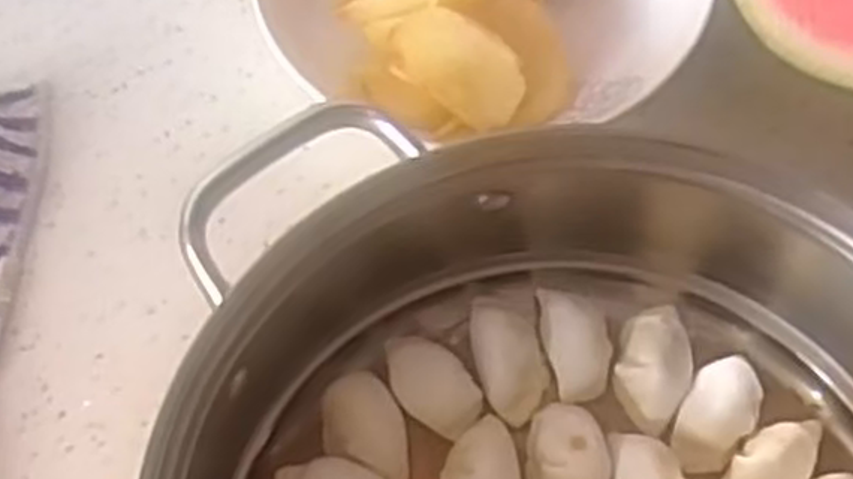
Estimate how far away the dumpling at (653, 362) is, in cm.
40.8
